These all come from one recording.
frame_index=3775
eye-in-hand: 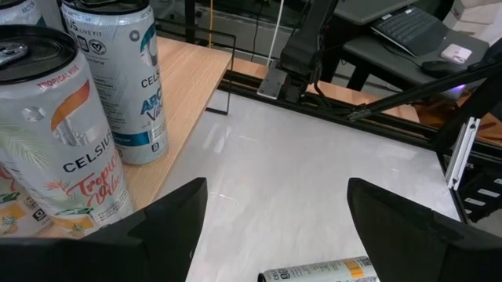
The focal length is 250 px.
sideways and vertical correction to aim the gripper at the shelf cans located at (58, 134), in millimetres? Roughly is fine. left: 107 millimetres, up: 17 millimetres
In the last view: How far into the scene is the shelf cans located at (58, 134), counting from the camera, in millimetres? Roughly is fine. approximately 125 millimetres
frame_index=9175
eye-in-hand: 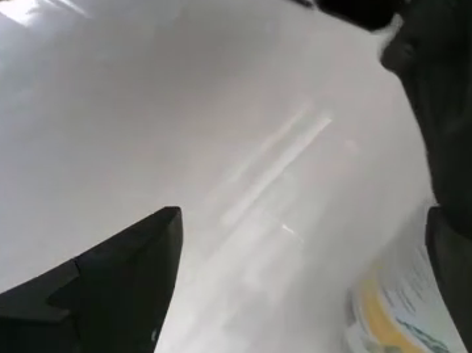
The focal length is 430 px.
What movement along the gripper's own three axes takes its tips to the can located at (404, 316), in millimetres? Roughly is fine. right: 47 millimetres, down: 68 millimetres, forward: 43 millimetres
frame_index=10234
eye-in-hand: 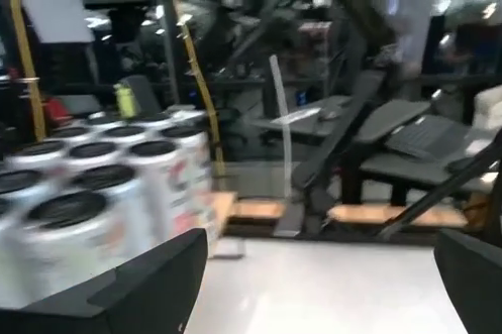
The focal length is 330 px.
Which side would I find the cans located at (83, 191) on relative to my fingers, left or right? left
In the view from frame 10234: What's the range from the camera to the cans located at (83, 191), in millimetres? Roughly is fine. approximately 241 millimetres
